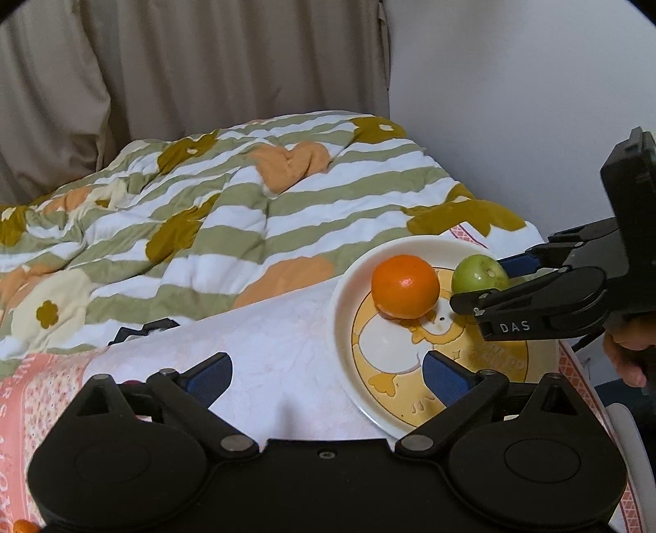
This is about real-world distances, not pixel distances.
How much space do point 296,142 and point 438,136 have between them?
48.8 cm

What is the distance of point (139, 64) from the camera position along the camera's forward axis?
74.3cm

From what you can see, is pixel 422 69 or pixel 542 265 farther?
pixel 422 69

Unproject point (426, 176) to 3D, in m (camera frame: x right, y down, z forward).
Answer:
(0.249, -0.275, 0.708)

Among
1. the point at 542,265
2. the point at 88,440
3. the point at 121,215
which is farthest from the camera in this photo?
the point at 121,215

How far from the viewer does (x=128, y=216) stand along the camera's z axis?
652 mm

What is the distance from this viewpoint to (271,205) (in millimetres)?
690

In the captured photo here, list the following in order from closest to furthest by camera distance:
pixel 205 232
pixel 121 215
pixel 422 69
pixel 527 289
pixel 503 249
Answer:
pixel 527 289
pixel 503 249
pixel 205 232
pixel 121 215
pixel 422 69

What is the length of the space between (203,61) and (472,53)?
0.94 meters

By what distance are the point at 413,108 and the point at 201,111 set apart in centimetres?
84.5

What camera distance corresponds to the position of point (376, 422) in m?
0.18

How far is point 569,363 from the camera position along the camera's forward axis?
0.698ft

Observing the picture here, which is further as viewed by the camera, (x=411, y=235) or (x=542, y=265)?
(x=411, y=235)

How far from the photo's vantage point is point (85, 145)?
32.46 inches

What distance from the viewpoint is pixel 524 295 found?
0.15 meters

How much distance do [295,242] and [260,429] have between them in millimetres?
438

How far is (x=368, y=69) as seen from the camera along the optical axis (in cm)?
103.8

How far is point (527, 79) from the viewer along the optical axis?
485 mm

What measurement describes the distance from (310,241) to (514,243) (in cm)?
37.8

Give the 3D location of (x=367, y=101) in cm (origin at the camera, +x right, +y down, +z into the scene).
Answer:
(17.7, -81.6, 117.6)

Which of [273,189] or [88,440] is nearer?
[88,440]

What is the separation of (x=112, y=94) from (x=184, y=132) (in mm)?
385

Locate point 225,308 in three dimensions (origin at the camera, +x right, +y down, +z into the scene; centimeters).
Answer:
(-17.2, 3.8, 49.7)
